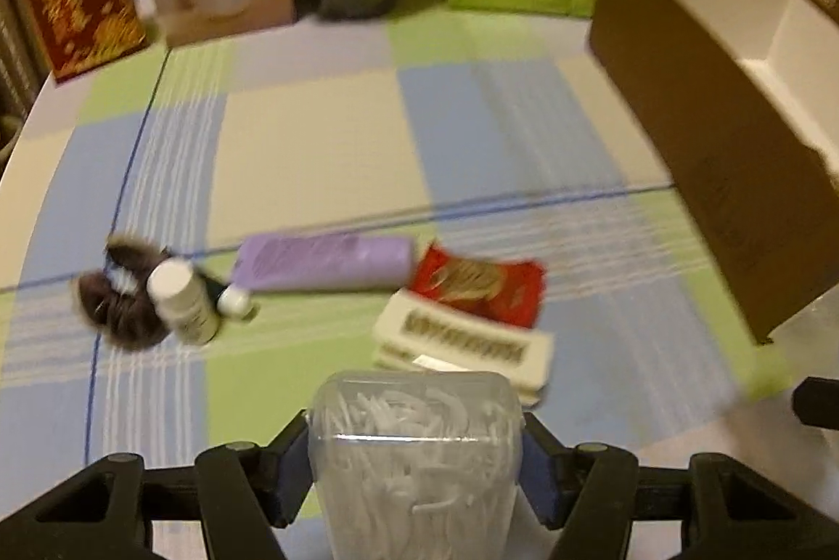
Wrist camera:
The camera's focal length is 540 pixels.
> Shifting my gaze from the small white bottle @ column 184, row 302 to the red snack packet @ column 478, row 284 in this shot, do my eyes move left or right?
Right.
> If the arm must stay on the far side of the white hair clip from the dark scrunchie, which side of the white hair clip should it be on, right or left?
Right.
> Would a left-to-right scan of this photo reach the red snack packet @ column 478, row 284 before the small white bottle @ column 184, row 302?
No.
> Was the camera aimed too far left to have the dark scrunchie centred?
No.
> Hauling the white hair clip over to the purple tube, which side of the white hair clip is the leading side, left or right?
Left.
